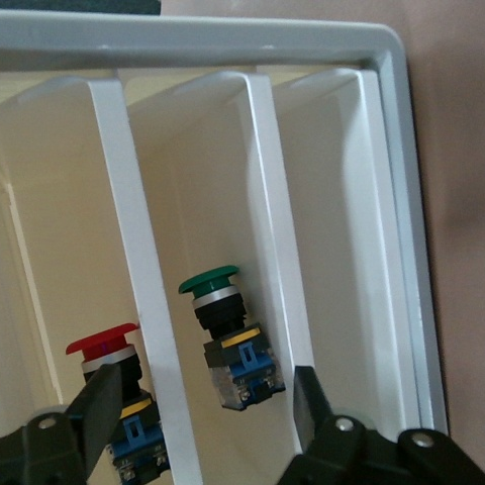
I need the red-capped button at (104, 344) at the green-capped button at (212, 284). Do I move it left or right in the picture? right
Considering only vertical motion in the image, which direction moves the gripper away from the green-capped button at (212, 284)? down
